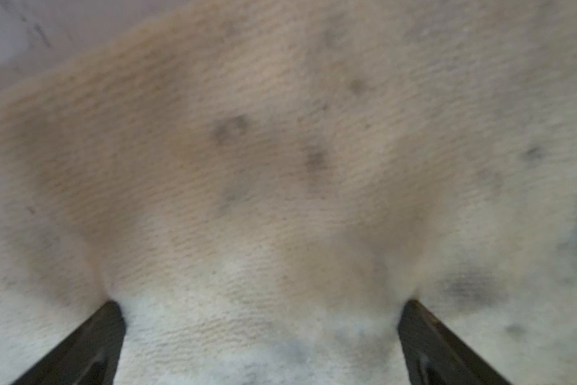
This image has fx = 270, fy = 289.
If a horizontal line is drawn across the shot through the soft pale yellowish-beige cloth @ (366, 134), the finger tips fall below it.
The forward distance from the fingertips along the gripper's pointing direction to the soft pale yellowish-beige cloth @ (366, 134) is 9mm.
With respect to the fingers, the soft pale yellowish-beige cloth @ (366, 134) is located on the right.
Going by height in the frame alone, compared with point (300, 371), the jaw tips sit higher.
